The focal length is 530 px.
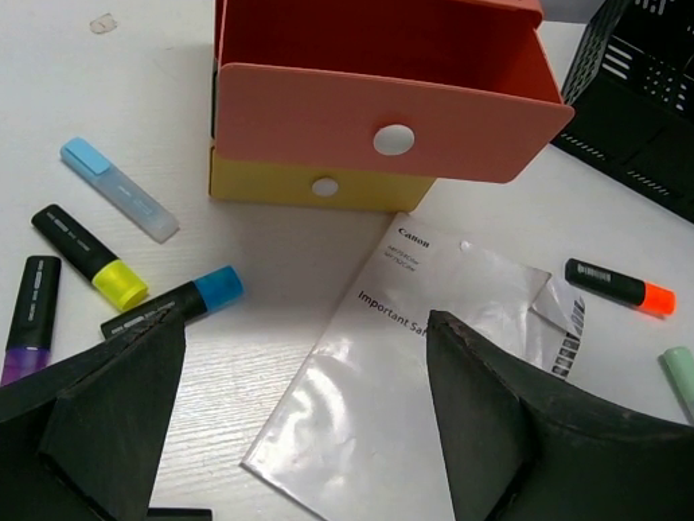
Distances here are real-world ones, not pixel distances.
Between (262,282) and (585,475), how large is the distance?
37.8cm

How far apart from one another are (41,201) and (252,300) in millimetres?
187

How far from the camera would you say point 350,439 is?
38.0cm

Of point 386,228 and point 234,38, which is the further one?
point 386,228

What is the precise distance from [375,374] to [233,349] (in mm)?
111

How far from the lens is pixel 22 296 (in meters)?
0.359

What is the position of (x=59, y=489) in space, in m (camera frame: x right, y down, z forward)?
(-0.045, 0.036, 0.079)

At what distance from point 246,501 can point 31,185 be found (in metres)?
0.298

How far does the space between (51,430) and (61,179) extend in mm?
405

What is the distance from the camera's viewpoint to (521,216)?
534mm

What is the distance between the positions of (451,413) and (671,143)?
536 mm

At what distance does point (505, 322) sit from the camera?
441 mm

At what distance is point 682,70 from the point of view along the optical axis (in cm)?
72.6

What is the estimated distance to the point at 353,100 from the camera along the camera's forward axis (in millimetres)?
260

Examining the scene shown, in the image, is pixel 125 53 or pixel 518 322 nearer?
pixel 518 322

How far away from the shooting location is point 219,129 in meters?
0.268

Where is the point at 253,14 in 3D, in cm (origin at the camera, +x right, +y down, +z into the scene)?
(-5.6, -14.9, 31.5)

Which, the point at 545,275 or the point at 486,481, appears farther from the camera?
the point at 545,275

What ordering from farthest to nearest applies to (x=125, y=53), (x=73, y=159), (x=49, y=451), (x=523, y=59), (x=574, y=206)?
(x=574, y=206)
(x=125, y=53)
(x=73, y=159)
(x=523, y=59)
(x=49, y=451)

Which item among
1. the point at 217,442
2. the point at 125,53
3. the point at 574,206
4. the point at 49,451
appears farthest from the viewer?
the point at 574,206

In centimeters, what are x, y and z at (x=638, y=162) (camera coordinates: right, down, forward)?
(30.7, -10.4, 56.9)

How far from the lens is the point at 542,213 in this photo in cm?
54.3

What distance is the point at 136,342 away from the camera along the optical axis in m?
0.112
